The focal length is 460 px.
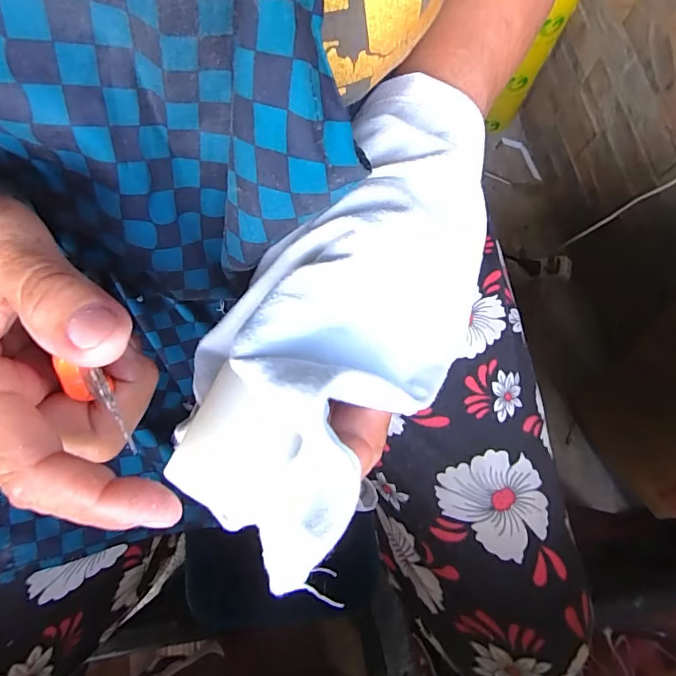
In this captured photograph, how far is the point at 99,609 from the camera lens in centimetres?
30.8

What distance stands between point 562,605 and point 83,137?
31.1 cm

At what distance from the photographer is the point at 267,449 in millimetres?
141

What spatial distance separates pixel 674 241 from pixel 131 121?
0.730 m

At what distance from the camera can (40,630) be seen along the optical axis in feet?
0.893

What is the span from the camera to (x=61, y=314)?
0.124 meters

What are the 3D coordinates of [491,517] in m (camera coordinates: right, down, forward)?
(0.085, 0.100, 0.256)

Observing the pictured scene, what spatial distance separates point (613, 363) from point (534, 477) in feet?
1.957

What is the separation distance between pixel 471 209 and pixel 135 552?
1.047ft

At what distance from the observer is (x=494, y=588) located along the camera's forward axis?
9.81 inches

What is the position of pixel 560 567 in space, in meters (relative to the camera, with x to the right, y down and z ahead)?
(0.122, 0.126, 0.252)

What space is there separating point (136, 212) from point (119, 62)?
2.05 inches

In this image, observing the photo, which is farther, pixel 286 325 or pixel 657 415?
pixel 657 415

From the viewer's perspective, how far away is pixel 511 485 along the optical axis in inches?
10.25

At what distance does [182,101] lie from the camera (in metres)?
0.169

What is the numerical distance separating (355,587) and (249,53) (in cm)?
67.1

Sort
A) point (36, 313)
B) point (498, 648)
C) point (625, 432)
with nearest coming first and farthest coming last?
point (36, 313) < point (498, 648) < point (625, 432)

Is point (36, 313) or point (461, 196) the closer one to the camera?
point (36, 313)

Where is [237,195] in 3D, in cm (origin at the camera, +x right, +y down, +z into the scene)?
(-3.5, -4.9, 15.8)

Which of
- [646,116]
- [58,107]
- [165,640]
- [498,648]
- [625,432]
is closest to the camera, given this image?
[58,107]

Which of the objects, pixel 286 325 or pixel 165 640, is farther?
pixel 165 640

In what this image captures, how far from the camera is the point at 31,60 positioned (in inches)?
5.71

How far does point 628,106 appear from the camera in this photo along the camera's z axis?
0.693 meters
